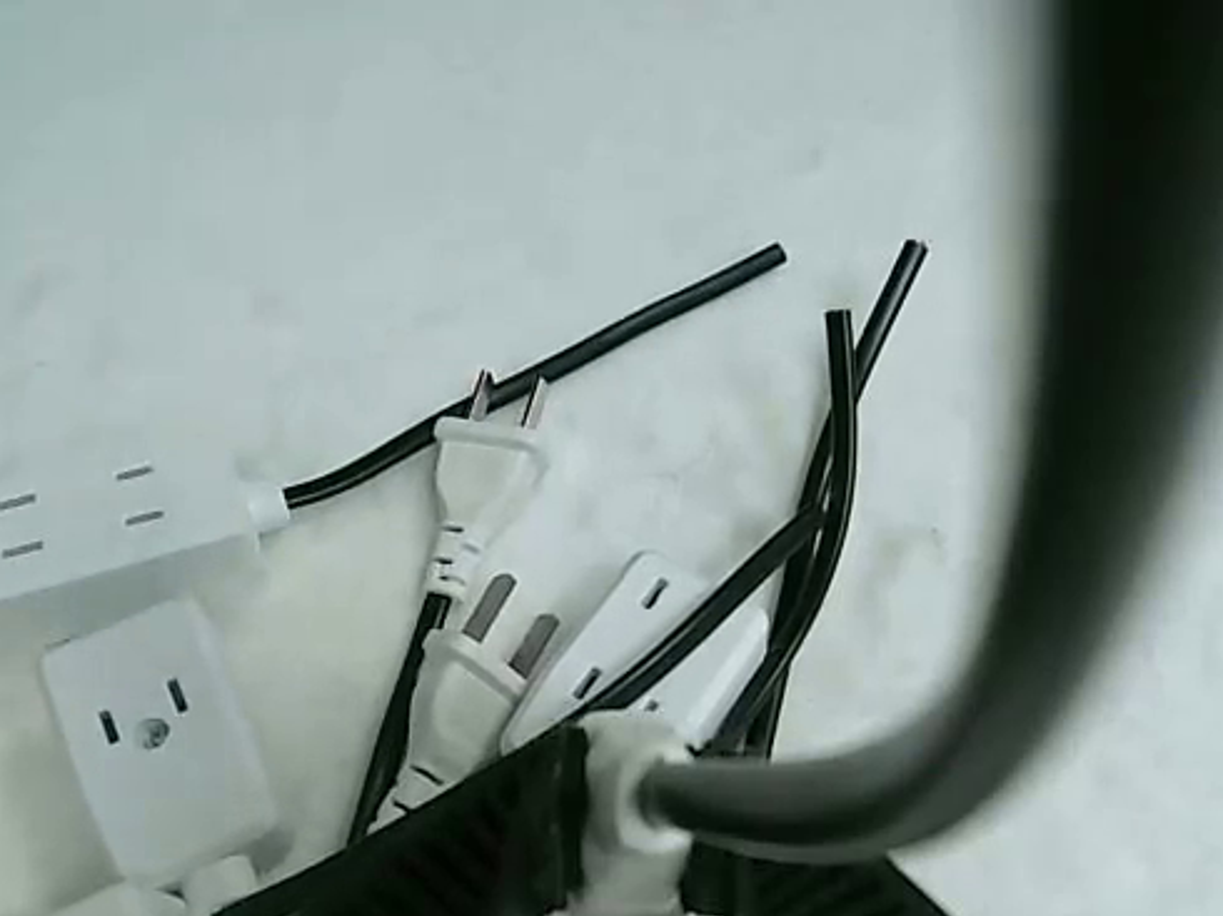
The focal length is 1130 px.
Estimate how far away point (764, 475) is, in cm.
24.1
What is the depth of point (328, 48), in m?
0.328
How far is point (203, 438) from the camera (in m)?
0.256
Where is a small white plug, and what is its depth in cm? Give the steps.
Position in the image: (490, 462)
Edge pixels: (435, 483), (537, 489)
Apparent span = √((537 − 435)² + (489 − 483)²) = 102 px
Actual span ≈ 2.2 cm
Depth = focal length × actual span / apparent span = 1130 × 2.2 / 102 = 24.4 cm
